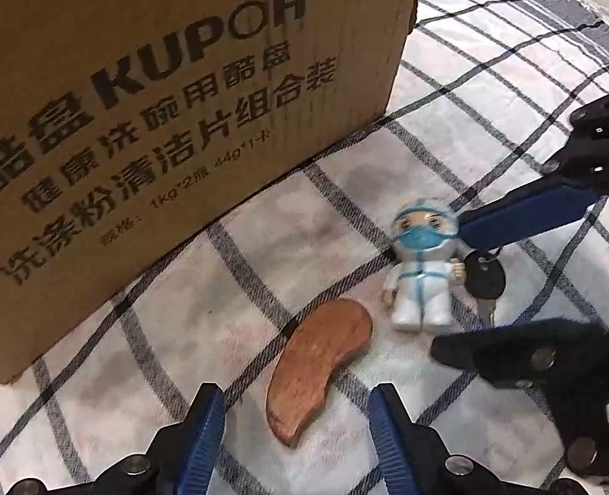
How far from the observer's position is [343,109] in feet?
0.528

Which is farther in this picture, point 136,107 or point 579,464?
point 136,107

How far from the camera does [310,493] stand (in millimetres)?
114

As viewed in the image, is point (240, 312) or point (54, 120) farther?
point (240, 312)

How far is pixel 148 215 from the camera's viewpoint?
0.416 ft

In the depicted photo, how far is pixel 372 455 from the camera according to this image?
12.0 centimetres

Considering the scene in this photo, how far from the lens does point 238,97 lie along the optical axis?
0.115 m

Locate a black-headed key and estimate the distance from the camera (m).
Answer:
(485, 284), 0.146 m

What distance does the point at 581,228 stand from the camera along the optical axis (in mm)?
166

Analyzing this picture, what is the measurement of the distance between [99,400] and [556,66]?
0.373m

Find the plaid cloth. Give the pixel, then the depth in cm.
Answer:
[488,90], 21.2 cm

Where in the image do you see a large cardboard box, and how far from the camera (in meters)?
(112, 121), 0.088 meters

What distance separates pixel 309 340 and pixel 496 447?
0.277 feet

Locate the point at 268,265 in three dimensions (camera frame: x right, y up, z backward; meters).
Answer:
(-0.015, -0.007, -0.155)

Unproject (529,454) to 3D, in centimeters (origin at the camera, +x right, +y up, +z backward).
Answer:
(9.1, -7.8, -11.7)

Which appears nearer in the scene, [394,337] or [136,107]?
[136,107]

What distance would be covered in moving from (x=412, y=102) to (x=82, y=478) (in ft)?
0.796

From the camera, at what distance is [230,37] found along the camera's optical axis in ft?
0.307

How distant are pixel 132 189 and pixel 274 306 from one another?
0.069 meters

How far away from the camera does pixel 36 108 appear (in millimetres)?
68
